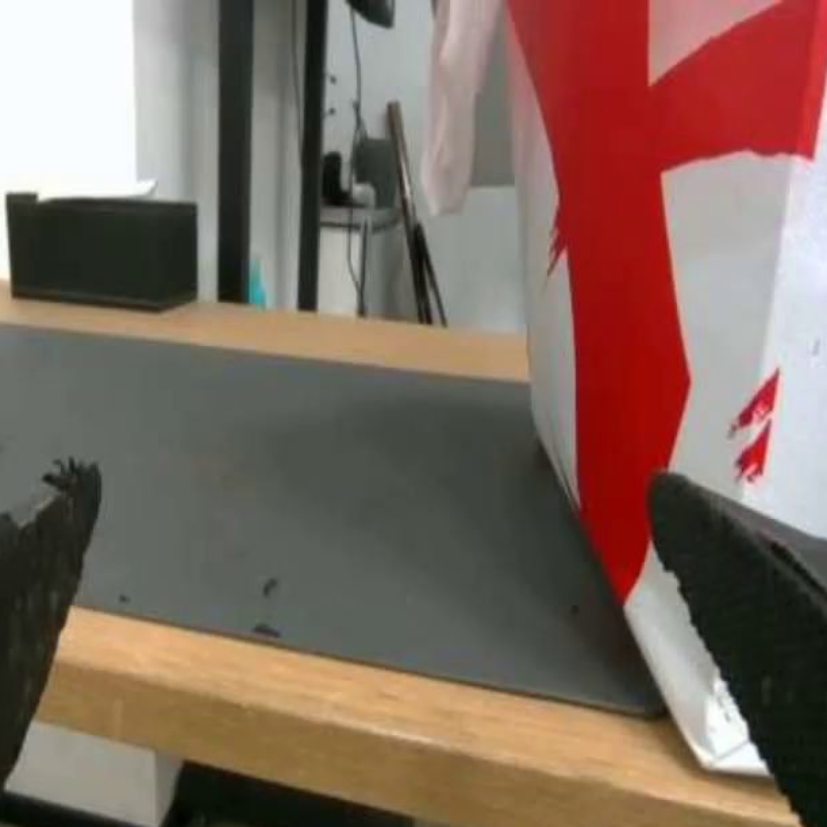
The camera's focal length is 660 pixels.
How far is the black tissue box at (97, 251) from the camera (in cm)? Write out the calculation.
Physical size ≈ 22.5 cm
Edge pixels: (9, 247), (196, 257)
Size in pixels = sqrt((196 - 9)^2 + (257 - 247)^2) = 187 px
Distance = focal length * physical size / size in pixels = 660 * 22.5 / 187 = 79.4 cm
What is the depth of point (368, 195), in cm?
234.8
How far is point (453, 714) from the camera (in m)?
0.23
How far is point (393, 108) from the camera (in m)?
2.76
